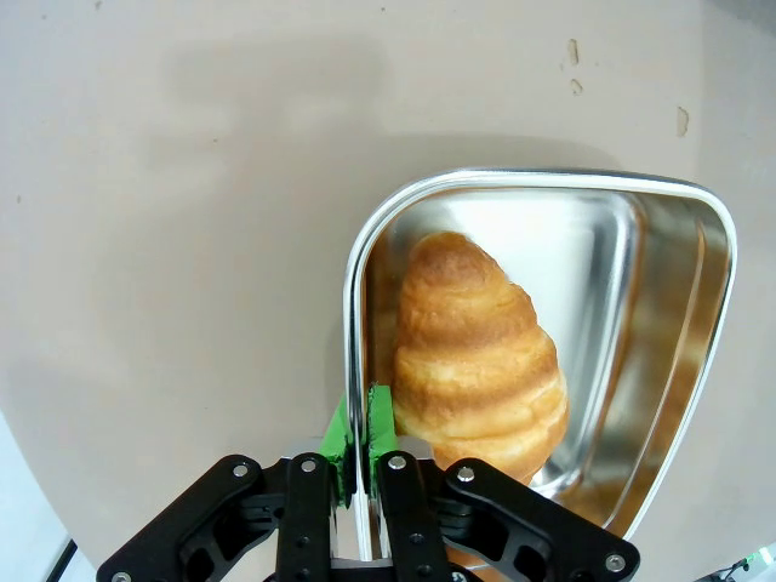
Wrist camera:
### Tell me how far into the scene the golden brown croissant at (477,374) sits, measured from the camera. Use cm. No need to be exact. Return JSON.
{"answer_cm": 14}

